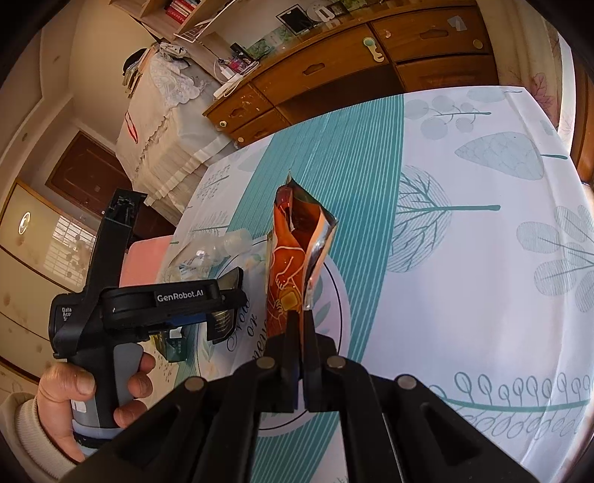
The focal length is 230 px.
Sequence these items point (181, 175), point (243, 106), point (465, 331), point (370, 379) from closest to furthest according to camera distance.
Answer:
1. point (370, 379)
2. point (465, 331)
3. point (243, 106)
4. point (181, 175)

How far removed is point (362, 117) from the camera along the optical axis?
0.813 feet

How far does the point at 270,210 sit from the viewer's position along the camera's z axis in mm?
268

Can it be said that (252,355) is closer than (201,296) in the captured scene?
No

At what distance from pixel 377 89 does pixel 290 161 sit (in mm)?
587

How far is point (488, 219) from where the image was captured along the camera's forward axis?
0.380 ft

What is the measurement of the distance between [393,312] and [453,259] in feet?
0.17

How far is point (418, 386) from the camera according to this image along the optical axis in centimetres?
5.7

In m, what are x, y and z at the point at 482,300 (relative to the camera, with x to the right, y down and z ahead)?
(0.111, 0.033, 0.100)

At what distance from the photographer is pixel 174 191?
57.33 inches

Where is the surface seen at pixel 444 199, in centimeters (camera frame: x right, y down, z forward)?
(11.0, -3.3, 14.4)

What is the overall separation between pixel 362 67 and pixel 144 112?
128.5cm

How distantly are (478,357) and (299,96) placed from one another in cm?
89.6

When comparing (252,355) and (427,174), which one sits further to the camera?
(252,355)

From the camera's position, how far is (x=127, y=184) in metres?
2.51

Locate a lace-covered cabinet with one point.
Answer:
(166, 107)

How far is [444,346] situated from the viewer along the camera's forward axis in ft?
0.34

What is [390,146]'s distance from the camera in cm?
20.0
